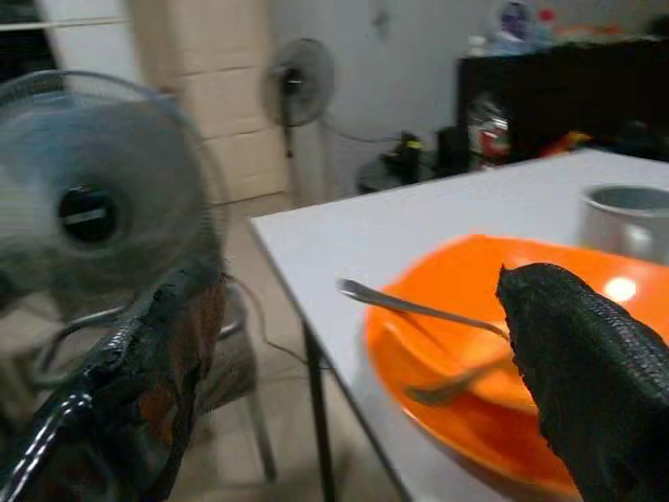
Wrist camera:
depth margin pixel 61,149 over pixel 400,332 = 0.412 m
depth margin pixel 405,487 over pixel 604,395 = 0.167 m
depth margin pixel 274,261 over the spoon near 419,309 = 0.227 m
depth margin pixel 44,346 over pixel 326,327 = 0.470 m
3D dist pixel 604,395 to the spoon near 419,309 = 0.221 m
